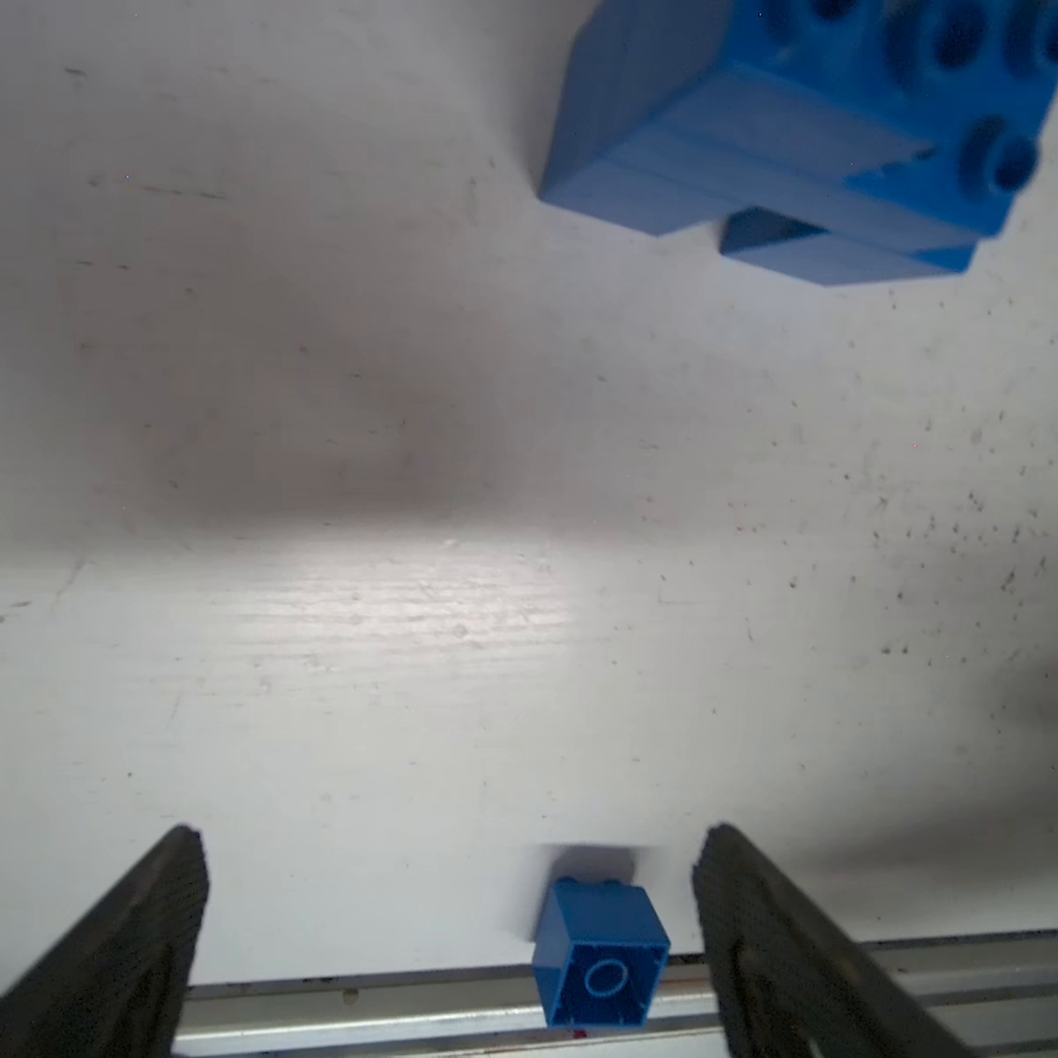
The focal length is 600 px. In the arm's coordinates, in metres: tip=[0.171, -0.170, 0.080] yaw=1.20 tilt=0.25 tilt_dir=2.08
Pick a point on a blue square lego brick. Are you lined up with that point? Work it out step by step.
Blue square lego brick: at (601, 945)
Where the gripper would land: (405, 639)
Offset right in the image ≈ 0.054 m
Offset up in the image ≈ -0.086 m
Image right, in the arm's axes = (cos(yaw), sin(yaw)) = (cos(1.20), sin(1.20)) = (0.362, 0.932)
Image up, in the arm's axes = (-sin(yaw), cos(yaw)) = (-0.932, 0.362)
Move = offset right × image right + offset up × image up = 0.054 × (0.362, 0.932) + (-0.086) × (-0.932, 0.362) = (0.100, 0.019) m
New position = tip + move = (0.171, -0.170) + (0.100, 0.019) = (0.271, -0.151) m
Length of the move = √(0.100² + 0.019²) = 0.102 m
Lined up (within 0.02 m)? 0.102 ≥ 0.02, so no
